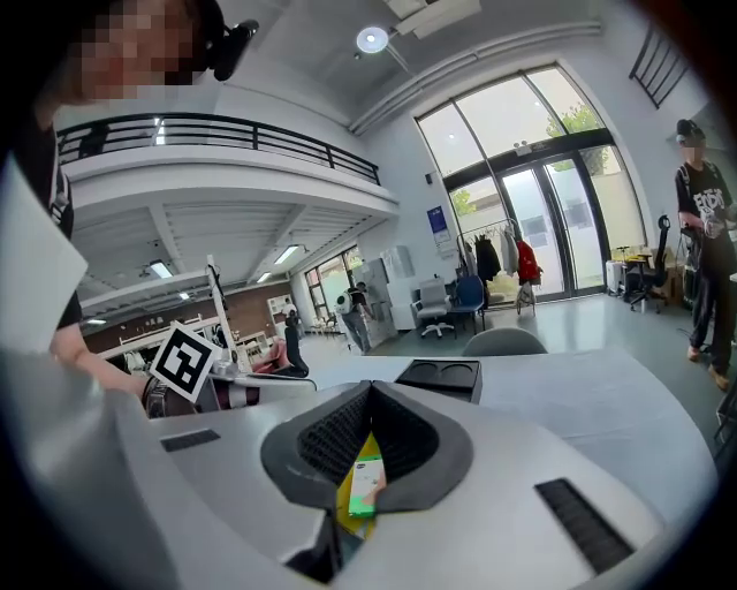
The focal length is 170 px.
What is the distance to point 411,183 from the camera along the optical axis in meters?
3.154

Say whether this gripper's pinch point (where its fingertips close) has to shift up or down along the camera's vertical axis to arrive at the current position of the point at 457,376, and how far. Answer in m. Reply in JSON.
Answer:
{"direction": "down", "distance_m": 0.141}

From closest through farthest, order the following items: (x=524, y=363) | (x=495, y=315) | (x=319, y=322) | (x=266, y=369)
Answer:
(x=524, y=363)
(x=266, y=369)
(x=495, y=315)
(x=319, y=322)

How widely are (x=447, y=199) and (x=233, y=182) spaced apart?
10.653ft

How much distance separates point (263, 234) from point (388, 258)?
2588 mm

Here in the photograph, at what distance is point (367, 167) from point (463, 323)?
147.07 inches

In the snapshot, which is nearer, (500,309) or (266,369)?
(266,369)

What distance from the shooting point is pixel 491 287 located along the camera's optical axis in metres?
2.938

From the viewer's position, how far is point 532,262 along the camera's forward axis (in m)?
2.007

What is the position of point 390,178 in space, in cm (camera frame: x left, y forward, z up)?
(-39.4, 338.1, 255.0)

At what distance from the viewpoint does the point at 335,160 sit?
2762mm

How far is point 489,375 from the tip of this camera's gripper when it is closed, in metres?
0.511

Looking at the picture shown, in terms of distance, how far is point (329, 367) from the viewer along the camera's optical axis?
823 mm

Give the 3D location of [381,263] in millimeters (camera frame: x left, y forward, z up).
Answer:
(-185, 3608, 652)

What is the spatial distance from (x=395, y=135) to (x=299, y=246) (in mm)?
3405

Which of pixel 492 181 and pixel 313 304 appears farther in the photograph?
pixel 313 304

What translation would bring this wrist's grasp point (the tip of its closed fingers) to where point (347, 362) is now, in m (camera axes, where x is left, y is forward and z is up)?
(0.122, 0.723, -0.288)

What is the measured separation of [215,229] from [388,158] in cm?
371.1

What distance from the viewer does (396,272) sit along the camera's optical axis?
3.449 m

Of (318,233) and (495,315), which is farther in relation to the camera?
(318,233)

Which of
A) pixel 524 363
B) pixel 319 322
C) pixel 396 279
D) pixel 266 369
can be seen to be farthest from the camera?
pixel 319 322

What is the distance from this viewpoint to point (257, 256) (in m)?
3.883

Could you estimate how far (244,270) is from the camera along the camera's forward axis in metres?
4.411

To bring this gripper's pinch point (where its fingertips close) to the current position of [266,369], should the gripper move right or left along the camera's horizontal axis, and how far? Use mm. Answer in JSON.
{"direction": "left", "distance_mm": 1516}

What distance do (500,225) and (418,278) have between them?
1830mm

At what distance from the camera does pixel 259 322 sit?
15.627 feet

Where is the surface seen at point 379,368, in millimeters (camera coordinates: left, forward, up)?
(-28, 710, -317)
